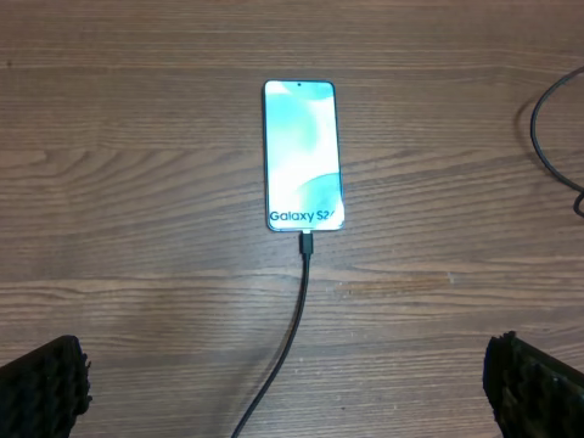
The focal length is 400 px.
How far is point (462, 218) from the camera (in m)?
0.413
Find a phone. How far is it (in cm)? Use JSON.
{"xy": [305, 207], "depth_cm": 38.6}
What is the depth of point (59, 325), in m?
0.344
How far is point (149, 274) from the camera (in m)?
0.363
